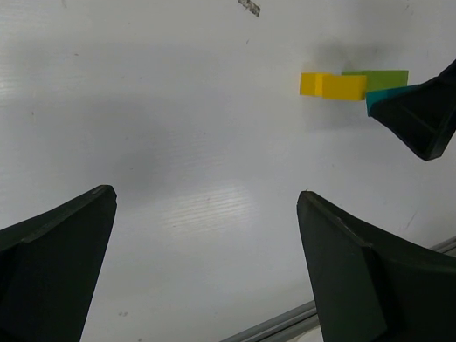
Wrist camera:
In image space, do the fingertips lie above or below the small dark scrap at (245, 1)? Below
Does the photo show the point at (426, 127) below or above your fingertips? Above
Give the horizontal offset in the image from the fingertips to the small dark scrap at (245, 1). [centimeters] Right 3.0 centimeters
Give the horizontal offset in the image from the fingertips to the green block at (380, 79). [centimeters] Right 18.9 centimeters
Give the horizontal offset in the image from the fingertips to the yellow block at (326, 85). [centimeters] Right 12.3 centimeters
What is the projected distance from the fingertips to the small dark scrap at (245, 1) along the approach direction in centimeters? Around 25.7 centimeters
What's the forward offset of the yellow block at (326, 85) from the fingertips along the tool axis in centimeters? Around 22.0 centimeters
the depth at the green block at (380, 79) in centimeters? Around 39.1 centimeters
